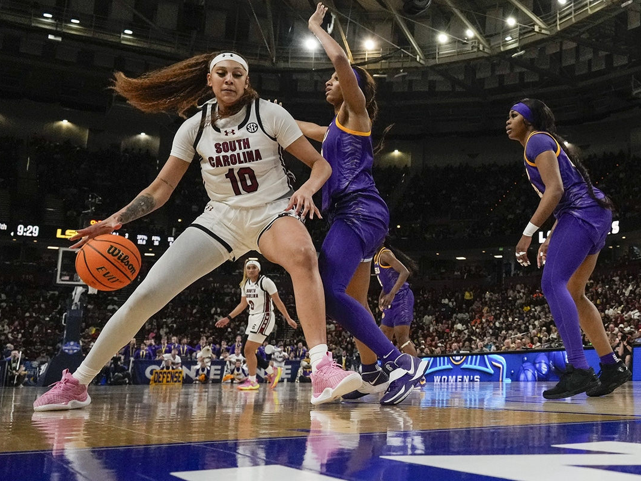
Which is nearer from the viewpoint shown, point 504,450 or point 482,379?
point 504,450

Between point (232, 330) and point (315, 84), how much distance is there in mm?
10432

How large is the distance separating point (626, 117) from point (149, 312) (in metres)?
26.9

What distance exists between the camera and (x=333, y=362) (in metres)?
2.78

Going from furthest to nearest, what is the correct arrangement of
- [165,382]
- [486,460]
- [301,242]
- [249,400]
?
[165,382] → [249,400] → [301,242] → [486,460]

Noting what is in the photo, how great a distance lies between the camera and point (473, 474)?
1.11 metres

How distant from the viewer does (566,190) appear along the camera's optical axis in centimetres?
414

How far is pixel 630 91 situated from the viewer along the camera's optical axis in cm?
2300

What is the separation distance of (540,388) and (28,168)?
81.5ft

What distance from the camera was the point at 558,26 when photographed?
17.9m

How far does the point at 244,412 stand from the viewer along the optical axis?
9.64 feet

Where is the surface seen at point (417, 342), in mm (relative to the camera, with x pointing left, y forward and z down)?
(-3532, 22403, 3695)

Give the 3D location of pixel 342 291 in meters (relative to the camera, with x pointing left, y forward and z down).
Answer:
(-0.11, 3.27, 0.27)

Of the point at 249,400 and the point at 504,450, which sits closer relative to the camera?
the point at 504,450

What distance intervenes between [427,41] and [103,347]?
21160 millimetres

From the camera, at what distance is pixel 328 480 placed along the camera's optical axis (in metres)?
1.06

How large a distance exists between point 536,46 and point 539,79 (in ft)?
14.1

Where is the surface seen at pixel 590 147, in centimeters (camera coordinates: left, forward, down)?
(-1180, 2691, -408)

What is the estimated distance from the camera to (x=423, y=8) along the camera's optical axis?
15018mm

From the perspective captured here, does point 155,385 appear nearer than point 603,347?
No

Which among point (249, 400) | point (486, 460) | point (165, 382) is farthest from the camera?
point (165, 382)

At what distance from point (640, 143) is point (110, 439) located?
2787cm

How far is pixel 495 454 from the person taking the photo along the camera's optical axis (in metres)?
1.39
